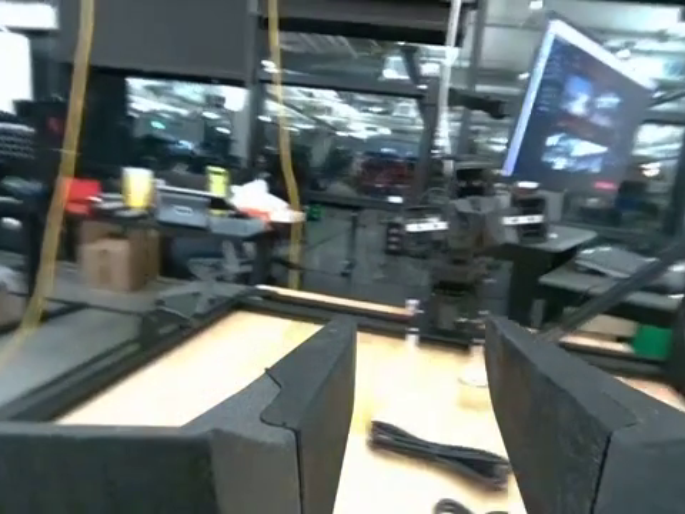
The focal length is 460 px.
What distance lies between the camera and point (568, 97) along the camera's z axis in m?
1.079

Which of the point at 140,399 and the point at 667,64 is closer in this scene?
the point at 140,399

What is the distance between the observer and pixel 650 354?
2.425ft

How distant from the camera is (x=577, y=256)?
1242 mm

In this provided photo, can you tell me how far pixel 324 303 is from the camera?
2.797 feet

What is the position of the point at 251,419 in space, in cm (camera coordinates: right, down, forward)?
(-1.2, 2.1, 6.1)

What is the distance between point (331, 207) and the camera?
363.4cm

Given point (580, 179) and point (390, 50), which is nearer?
point (580, 179)

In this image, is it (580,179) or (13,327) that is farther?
(13,327)

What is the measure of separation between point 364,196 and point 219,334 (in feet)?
9.702

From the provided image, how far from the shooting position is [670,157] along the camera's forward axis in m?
2.898

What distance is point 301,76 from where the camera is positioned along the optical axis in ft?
11.376

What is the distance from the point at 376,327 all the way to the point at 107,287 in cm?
342.8

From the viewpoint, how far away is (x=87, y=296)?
3594 mm

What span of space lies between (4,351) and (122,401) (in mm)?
2644

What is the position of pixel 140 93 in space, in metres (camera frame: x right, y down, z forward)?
(-1.489, -1.211, 3.528)

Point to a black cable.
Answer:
[443,456]

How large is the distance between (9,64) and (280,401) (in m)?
4.076
